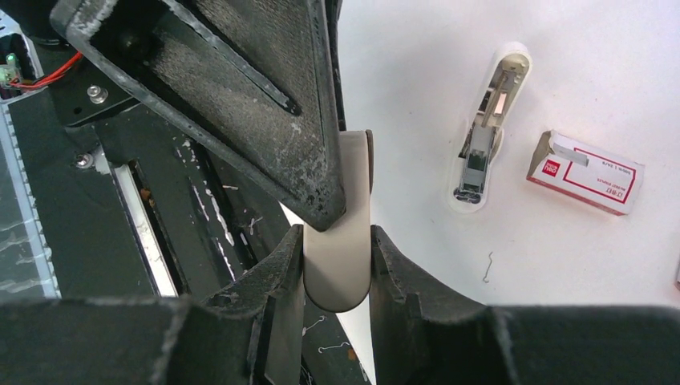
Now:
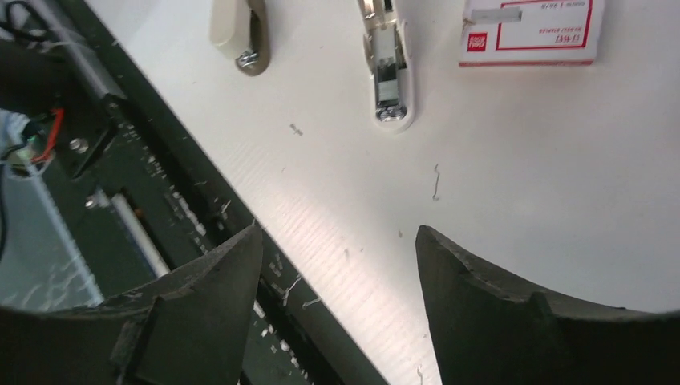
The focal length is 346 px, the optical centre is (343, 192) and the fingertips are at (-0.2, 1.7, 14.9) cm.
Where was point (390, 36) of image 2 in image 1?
[486, 134]
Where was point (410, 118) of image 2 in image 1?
[480, 206]
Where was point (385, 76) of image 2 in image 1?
[475, 164]
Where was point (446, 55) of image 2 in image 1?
[514, 166]
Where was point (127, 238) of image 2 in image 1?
[126, 220]
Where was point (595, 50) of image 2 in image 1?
[630, 208]
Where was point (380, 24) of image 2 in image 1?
[482, 122]
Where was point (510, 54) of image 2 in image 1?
[571, 187]
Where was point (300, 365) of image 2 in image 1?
out of view
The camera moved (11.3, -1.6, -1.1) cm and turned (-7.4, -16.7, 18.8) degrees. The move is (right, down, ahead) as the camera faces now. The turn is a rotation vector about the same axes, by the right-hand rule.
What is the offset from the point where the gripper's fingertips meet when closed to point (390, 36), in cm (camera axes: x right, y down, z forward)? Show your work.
Match in image 1: (486, 134)
Lens distortion: small
Corrected for the turn = (486, 134) rotated by (7.4, 16.7, -18.8) degrees = (589, -1)
Disparity in x = 589 − 390 = 199 px
Pixels from centre = 589 − 343 = 246 px
Depth = (focal length × move right − pixels from centre × move ahead) / disparity = (346 × 11.3 − 246 × (-1.1)) / 199 = (3909.8 − (-270.6)) / 199 = 4180.4 / 199 = 21.0 cm
Right of the camera = (x − centre x) × depth / focal length = (390 − 343) × 21.0 / 346 = 2.9 cm
Down from the camera = (y − centre y) × depth / focal length = (36 − 192) × 21.0 / 346 = -9.5 cm
Offset = (right, down, depth) − fingertips = (2.9, -9.5, 21.0) − (-0.2, 1.7, 14.9) = (3.1, -11.2, 6.1) cm
If I closed now, would that point be between the fingertips? no
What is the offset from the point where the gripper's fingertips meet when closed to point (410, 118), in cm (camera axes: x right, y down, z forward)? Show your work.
Match in image 1: (480, 206)
Lens distortion: small
Corrected for the turn = (480, 206) rotated by (7.4, 16.7, -18.8) degrees = (606, 87)
Disparity in x = 606 − 410 = 196 px
Pixels from centre = 606 − 343 = 263 px
Depth = (focal length × move right − pixels from centre × move ahead) / disparity = (346 × 11.3 − 263 × (-1.1)) / 196 = (3909.8 − (-289.3)) / 196 = 4199.1 / 196 = 21.4 cm
Right of the camera = (x − centre x) × depth / focal length = (410 − 343) × 21.4 / 346 = 4.1 cm
Down from the camera = (y − centre y) × depth / focal length = (118 − 192) × 21.4 / 346 = -4.6 cm
Offset = (right, down, depth) − fingertips = (4.1, -4.6, 21.4) − (-0.2, 1.7, 14.9) = (4.3, -6.3, 6.5) cm
If I closed now, would that point be between the fingertips? no
